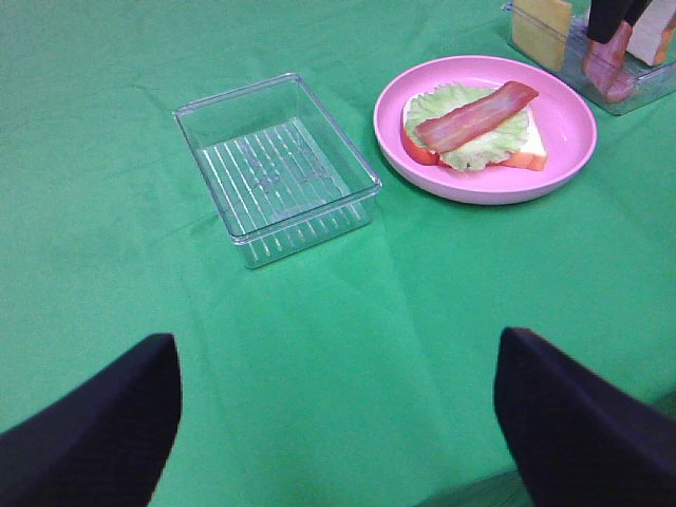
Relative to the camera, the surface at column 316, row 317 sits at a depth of 410mm.
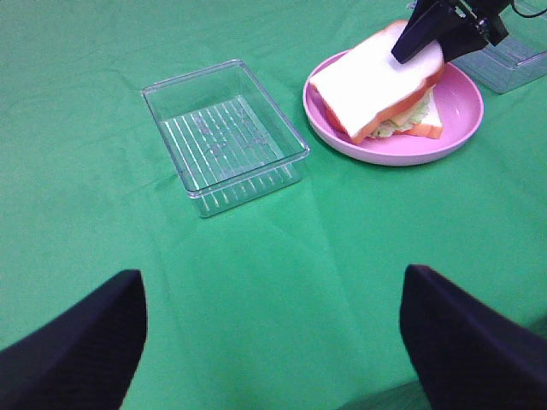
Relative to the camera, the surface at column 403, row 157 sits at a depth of 453mm.
